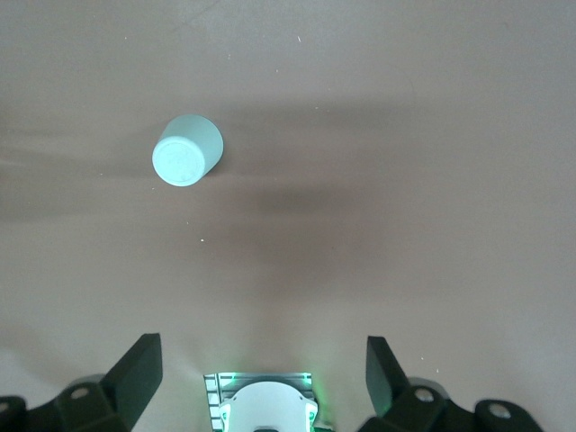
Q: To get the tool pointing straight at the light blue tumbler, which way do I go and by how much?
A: 9.3 centimeters to the left, then 10.7 centimeters up
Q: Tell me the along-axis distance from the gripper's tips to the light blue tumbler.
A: around 21.6 centimeters
